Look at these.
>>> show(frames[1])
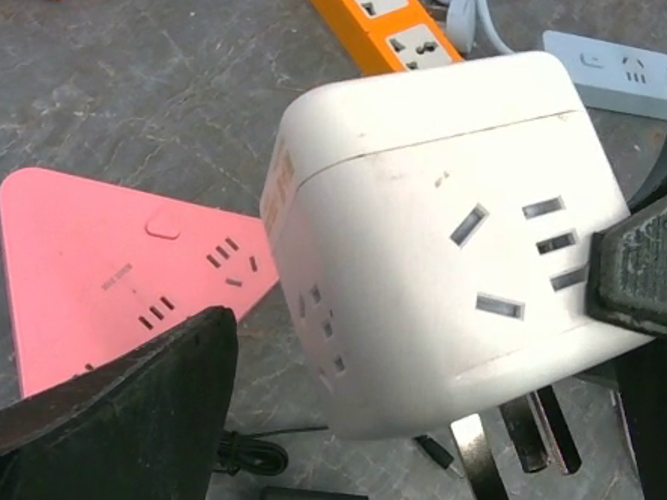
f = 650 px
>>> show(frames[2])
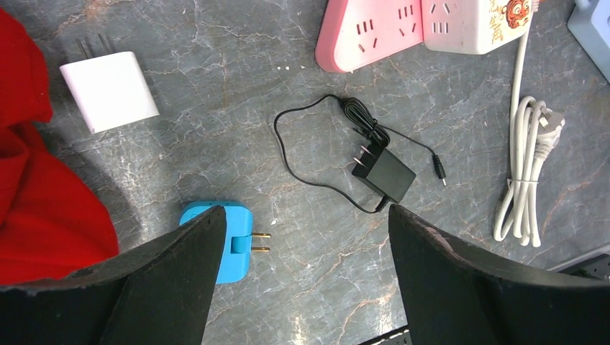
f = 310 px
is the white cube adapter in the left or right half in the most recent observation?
left

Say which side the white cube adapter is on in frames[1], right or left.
right

